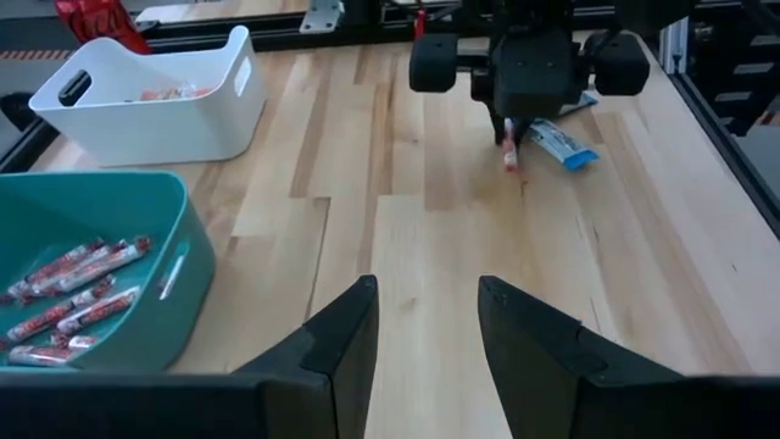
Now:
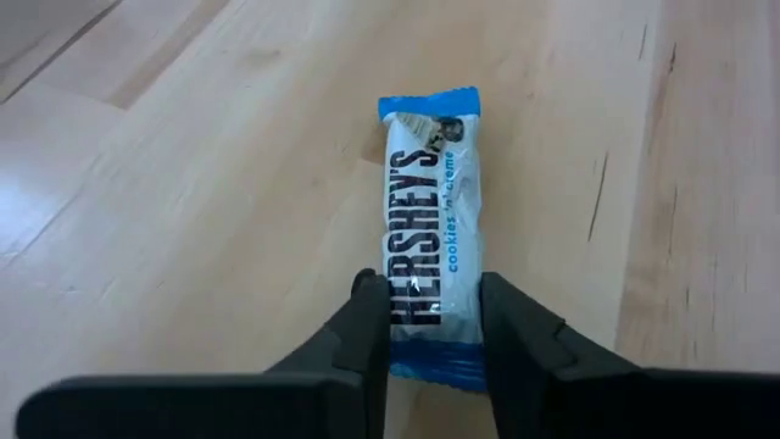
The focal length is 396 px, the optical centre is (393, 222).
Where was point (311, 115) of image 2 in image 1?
[456, 335]
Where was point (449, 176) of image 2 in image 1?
hidden
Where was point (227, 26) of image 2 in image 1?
[385, 299]
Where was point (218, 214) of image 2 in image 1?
[446, 403]
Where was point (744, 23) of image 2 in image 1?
[616, 210]
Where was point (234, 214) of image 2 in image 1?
[453, 400]
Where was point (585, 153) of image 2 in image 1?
[582, 309]
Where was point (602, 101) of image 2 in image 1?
[577, 278]
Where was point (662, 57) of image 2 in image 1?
[591, 243]
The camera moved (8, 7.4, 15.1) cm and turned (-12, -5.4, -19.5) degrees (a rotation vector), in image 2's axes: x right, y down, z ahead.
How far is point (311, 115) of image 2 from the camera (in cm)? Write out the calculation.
Match in image 1: (456, 335)
Lens distortion: small
With the camera's turn undone = (456, 335) rotated by (12, 5.4, 19.5) degrees = (464, 272)
Disparity in y = 272 - 115 = 157 px
Pixels from centre = 272 - 222 = 50 px
Depth = (focal length * move down - pixels from centre * move ahead) / disparity = (396 * 7.4 - 50 * 15.1) / 157 = (2930.4 - 755) / 157 = 2175.4 / 157 = 13.9 cm
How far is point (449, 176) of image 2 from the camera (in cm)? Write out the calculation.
Match in image 1: hidden, so can't triangulate
Depth by eye: about 10.9 cm
